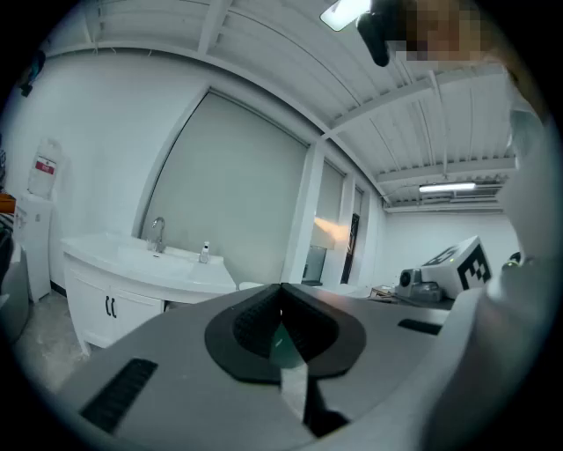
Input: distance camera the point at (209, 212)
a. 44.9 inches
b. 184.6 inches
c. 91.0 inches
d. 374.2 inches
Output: a.
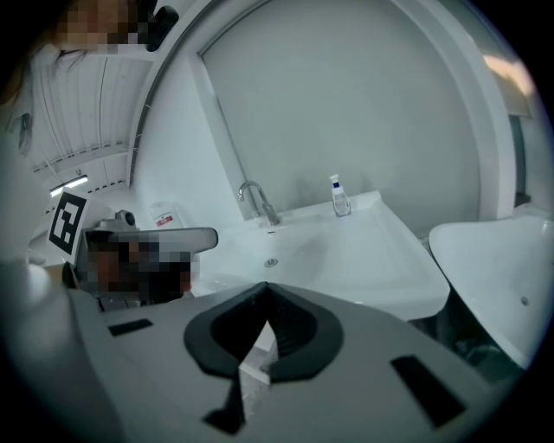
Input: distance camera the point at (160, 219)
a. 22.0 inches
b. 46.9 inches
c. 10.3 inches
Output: b.
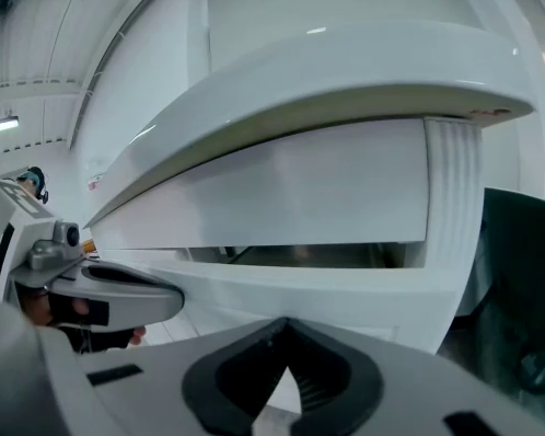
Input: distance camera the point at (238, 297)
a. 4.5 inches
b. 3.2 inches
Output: a.
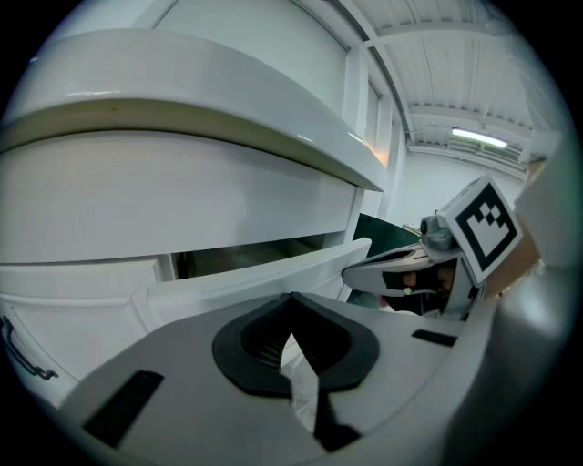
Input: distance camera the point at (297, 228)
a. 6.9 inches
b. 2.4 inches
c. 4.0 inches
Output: a.
